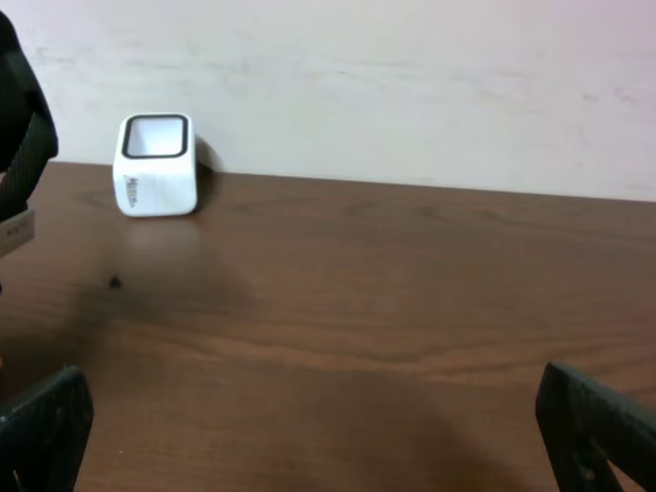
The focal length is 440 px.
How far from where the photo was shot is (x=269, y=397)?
298mm

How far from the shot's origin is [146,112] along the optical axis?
57.4 cm

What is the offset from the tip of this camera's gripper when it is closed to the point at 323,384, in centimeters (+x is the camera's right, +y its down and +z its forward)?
(0.1, 6.2, 21.5)

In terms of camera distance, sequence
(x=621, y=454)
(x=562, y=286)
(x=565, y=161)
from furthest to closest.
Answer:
(x=565, y=161) > (x=562, y=286) > (x=621, y=454)

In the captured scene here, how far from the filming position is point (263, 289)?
1.301 ft

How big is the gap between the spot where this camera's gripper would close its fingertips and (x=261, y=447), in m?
0.20

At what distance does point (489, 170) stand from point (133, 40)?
476mm

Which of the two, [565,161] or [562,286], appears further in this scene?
[565,161]

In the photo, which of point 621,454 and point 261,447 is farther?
point 261,447

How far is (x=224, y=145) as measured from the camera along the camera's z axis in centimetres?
59.0

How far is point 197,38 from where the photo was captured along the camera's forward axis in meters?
0.52

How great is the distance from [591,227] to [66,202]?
621 mm

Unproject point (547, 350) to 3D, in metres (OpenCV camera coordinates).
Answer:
(0.170, 0.081, 0.352)

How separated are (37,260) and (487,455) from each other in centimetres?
41.8

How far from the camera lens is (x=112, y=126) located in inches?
23.13

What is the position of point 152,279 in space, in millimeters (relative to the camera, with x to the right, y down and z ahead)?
(-161, 31, 399)

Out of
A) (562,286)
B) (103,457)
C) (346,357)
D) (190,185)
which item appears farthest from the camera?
(190,185)

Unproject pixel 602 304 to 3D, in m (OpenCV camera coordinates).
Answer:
(0.244, 0.052, 0.405)

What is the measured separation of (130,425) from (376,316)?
20.1cm

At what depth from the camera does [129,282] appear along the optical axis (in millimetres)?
393

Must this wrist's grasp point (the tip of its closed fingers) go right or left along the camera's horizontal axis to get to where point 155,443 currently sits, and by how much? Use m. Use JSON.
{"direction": "left", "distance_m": 0.100}

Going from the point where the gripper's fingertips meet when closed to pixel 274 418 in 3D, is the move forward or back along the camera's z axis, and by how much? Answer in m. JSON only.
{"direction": "forward", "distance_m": 0.189}

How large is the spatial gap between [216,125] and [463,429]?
1.521 ft

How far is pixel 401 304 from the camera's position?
39.1cm

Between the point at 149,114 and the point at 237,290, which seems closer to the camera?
the point at 237,290

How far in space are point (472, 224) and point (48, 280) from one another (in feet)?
1.45

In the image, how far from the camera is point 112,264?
0.42 metres
